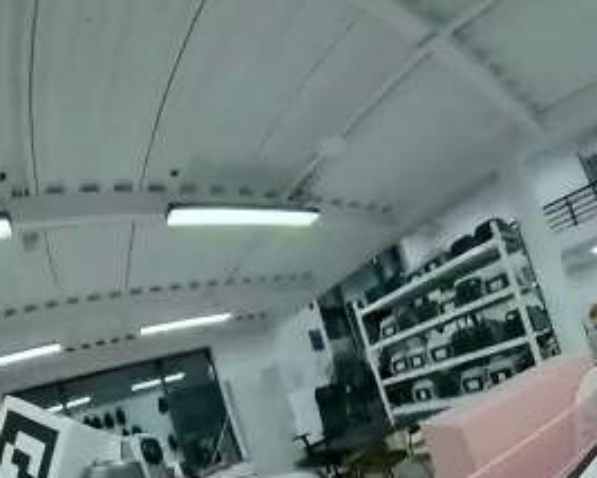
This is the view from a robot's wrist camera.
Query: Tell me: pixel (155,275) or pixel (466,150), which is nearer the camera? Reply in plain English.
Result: Pixel (466,150) is the nearer one.
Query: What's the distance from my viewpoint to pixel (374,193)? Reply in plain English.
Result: That's 3.61 m.
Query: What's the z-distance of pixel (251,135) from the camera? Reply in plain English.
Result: That's 2.56 m.
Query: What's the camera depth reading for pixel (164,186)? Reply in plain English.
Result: Around 2.82 m.
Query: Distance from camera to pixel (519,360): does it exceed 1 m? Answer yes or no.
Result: yes
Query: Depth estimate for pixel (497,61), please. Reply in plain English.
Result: Looks like 2.08 m.
